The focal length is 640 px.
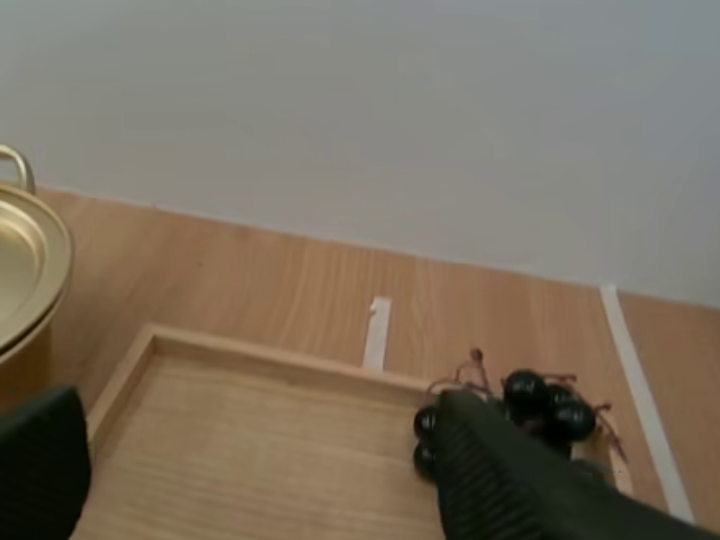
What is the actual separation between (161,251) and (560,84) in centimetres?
28.9

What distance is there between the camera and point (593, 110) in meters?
0.40

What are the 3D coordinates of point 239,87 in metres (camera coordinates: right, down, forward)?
(-0.081, -0.123, 0.420)

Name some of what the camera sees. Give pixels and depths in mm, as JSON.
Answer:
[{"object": "tray", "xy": [282, 459], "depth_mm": 313}]

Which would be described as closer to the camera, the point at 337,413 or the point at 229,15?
the point at 337,413

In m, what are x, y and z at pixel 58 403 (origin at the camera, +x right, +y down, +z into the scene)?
(-0.050, 0.022, 0.103)

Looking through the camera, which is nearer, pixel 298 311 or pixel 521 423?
pixel 521 423

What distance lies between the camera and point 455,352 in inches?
15.85

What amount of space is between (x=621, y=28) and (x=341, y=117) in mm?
178

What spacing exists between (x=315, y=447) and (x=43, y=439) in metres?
0.23

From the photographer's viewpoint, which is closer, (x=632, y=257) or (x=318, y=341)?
(x=318, y=341)

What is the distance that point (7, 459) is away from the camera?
88 millimetres

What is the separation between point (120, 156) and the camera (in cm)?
46.5

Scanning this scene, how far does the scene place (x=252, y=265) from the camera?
1.462 ft

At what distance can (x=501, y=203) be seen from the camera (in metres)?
0.45

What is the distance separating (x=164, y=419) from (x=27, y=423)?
0.783 feet

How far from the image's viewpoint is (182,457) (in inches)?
12.04

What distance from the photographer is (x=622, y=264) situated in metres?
0.47
